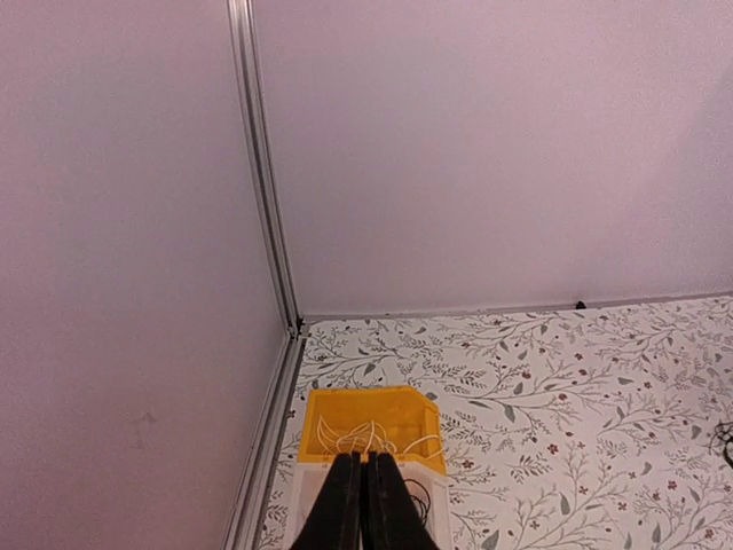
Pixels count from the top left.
Relative to the camera, point x=491, y=503 sits at a depth of 417 mm.
Relative to the camera, point x=320, y=92 sits at a depth of 588 mm.
Relative to the camera, point x=614, y=427 sits at a depth of 478 mm.
Relative to the camera, point x=439, y=245 sits at a depth of 718 mm.
Relative to the camera, point x=201, y=533 sits at a depth of 375 mm.
Relative to the camera, point x=318, y=298 sits at a depth of 793 mm.
Point x=691, y=348 sits 576 mm from the camera.
From point x=691, y=348 to point x=318, y=298 it is 780 mm.
